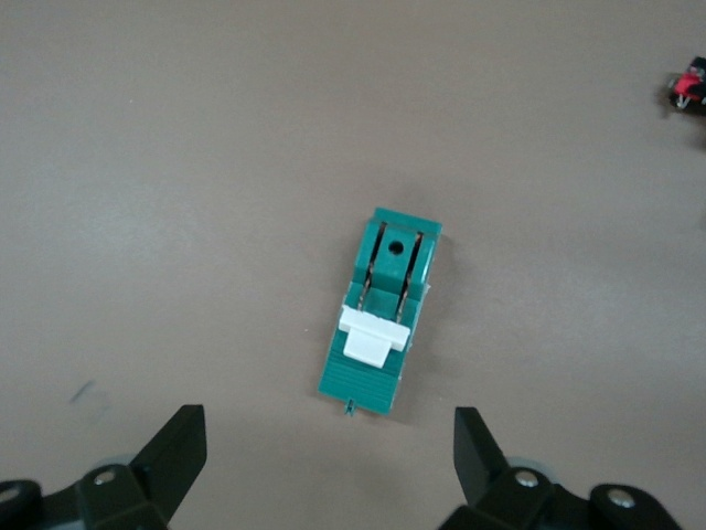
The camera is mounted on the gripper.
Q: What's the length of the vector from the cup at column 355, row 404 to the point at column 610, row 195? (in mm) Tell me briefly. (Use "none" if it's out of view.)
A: none
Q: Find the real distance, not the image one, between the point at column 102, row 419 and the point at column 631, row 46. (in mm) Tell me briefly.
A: approx 454 mm
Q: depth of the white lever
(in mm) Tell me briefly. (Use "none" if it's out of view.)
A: That's 234 mm.
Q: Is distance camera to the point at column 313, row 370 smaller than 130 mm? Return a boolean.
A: false
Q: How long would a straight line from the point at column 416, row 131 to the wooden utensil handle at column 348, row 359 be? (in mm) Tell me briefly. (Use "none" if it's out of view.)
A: none
